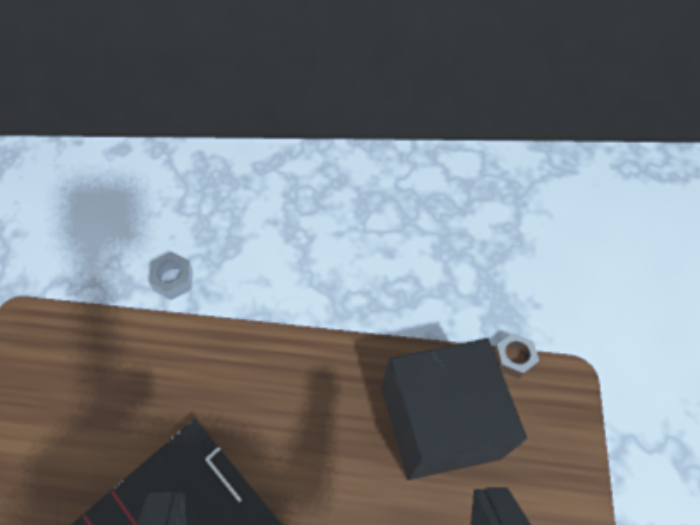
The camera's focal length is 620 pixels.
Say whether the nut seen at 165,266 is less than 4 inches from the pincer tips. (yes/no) no
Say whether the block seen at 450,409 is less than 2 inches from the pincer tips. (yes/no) no
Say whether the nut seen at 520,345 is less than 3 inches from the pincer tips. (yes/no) no
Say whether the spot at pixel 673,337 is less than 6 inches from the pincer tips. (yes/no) no
